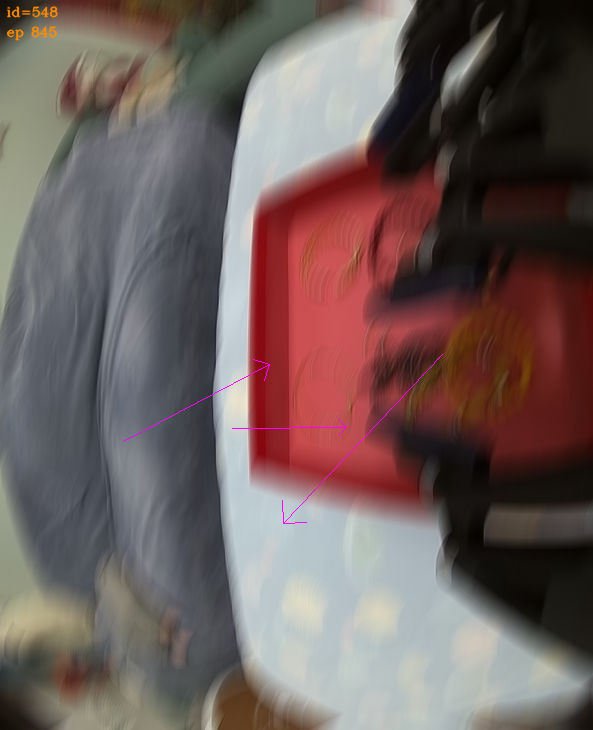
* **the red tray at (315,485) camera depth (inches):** 7.5
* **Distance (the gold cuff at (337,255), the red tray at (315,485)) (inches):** 7.4
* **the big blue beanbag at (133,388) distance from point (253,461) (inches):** 23.1
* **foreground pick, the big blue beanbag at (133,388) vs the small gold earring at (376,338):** small gold earring
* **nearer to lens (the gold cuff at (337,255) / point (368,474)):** point (368,474)
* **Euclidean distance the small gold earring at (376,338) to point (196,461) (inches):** 24.9
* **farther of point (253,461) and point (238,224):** point (238,224)
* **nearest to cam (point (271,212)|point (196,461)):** point (271,212)
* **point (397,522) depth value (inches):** 7.6
